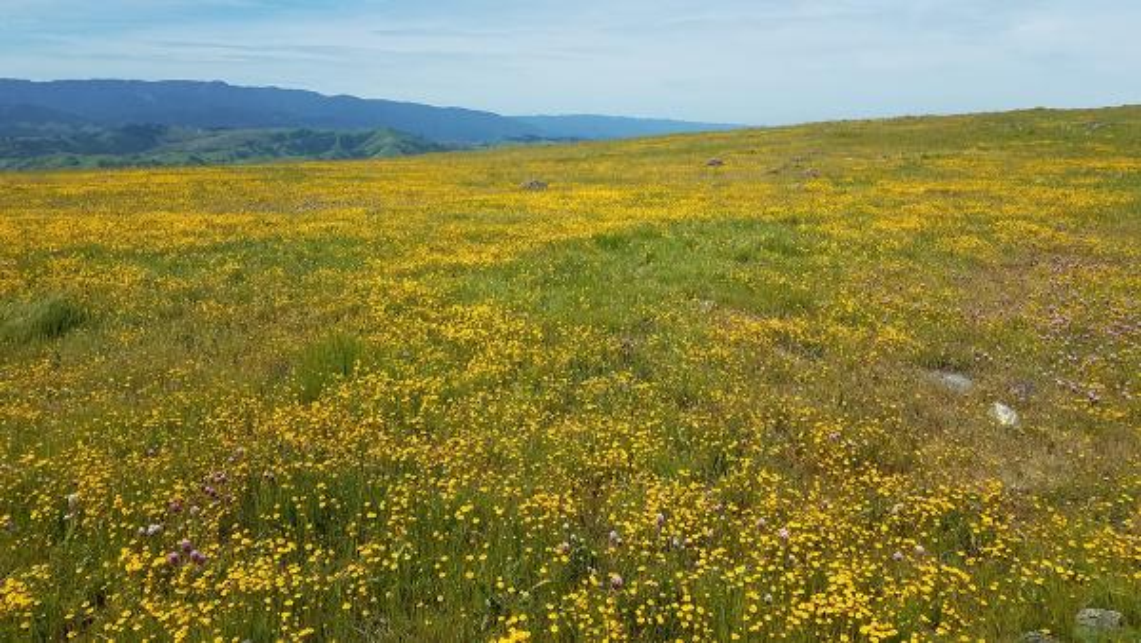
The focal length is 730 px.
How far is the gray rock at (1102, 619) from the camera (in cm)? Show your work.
Edge pixels: (1075, 618), (1122, 620)
Actual span ≈ 37.1 cm
Span in the image = √((1122 - 1075)² + (620 - 618)²) = 47 px
Distance from the camera = focal length · actual span / span in the image = 730 · 37.1 / 47 = 576.2 cm
